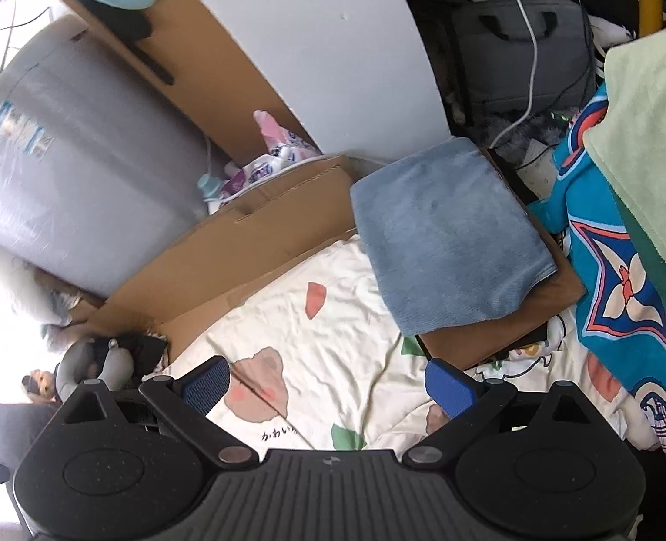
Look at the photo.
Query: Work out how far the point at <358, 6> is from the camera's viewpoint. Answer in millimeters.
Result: 330 millimeters
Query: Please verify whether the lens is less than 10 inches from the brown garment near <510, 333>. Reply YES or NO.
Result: NO
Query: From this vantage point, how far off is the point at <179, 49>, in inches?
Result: 21.1 inches
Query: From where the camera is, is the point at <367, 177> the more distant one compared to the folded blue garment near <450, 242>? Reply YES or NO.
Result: YES
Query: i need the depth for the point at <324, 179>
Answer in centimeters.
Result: 53.4 centimeters
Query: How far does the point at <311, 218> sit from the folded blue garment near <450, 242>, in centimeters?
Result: 28.4 centimeters
